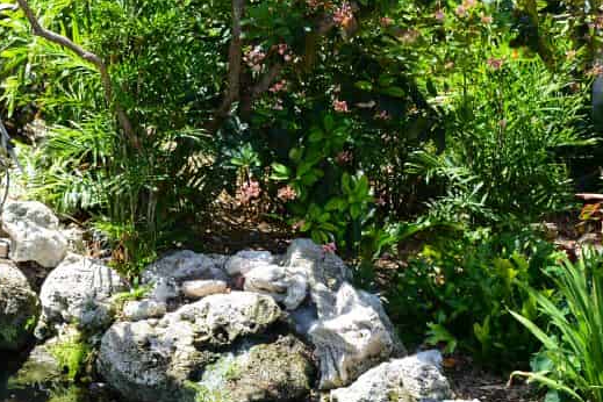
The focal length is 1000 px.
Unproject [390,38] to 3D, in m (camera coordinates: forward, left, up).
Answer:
(7.59, -0.66, 1.22)

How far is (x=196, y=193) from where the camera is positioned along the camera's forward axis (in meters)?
7.52

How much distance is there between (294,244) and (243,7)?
1.77 m

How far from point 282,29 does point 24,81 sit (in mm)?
2030

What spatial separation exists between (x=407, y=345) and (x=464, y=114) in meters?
1.92

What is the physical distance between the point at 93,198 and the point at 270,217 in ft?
6.06

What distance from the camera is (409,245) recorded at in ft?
28.8

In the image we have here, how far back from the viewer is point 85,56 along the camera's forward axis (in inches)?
257

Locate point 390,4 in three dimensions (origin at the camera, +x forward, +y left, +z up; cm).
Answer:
(670, -59, 131)

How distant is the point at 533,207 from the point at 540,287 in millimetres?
1069

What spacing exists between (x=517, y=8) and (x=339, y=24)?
4.23 ft

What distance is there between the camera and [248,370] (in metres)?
6.11

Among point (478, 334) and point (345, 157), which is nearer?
point (478, 334)

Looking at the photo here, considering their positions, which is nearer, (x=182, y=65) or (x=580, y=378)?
(x=580, y=378)

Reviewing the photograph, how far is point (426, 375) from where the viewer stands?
5856mm

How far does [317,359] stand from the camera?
6.35 meters

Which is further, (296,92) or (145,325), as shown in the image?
(296,92)

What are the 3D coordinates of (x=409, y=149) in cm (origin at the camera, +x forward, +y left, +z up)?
(833, -88, 43)

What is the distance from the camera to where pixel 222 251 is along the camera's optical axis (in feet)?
25.6

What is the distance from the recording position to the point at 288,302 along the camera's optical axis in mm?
6543

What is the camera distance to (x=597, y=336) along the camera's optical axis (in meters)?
5.53
